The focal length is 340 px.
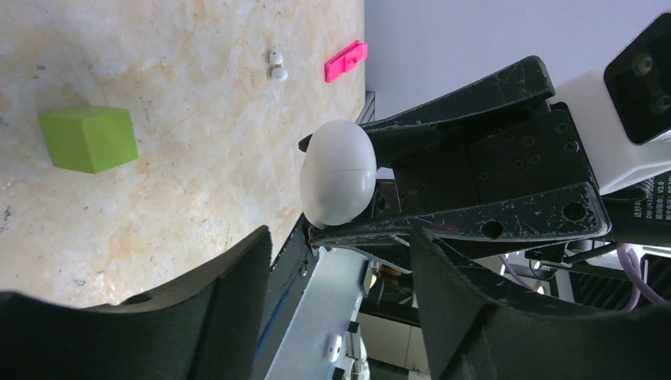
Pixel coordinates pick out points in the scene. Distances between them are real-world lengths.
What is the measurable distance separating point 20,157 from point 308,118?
12.63 inches

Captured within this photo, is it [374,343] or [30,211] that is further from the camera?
[374,343]

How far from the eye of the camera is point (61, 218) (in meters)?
0.166

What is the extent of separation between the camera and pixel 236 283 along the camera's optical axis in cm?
9.7

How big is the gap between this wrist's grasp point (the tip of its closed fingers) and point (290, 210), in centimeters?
29.2

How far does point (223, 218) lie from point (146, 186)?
0.092 meters

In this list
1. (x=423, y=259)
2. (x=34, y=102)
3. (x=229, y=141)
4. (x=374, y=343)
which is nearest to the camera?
(x=423, y=259)

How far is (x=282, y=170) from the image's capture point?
395 millimetres

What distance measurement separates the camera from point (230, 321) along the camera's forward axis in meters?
0.092

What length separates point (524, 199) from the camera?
5.91 inches

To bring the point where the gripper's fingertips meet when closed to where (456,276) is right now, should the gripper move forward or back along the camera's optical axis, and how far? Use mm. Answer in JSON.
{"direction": "back", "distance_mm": 56}

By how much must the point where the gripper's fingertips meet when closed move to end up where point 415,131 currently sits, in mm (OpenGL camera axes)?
(38, 49, -25)

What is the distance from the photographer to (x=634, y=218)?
19.1cm

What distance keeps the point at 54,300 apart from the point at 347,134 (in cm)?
16.8

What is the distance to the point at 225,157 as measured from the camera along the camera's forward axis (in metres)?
0.286

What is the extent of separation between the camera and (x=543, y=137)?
0.165 metres

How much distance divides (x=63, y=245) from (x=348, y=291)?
72.4cm

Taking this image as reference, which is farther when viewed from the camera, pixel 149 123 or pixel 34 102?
pixel 149 123

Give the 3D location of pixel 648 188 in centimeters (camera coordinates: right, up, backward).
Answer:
(16.8, 0.1, -18.5)

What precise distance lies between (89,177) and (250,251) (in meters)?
0.122

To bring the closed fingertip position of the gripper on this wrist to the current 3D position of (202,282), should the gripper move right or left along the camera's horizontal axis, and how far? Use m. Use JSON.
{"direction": "left", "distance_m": 0.035}

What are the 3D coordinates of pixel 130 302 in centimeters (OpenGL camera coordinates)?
(-4.4, -2.4, -7.1)

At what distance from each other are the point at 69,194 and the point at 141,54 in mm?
86

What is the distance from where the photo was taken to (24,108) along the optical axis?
14.4cm

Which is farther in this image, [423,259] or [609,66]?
[609,66]

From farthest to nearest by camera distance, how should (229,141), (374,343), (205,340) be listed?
1. (374,343)
2. (229,141)
3. (205,340)

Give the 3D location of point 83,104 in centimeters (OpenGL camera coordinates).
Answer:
(-12.8, 4.3, -16.8)
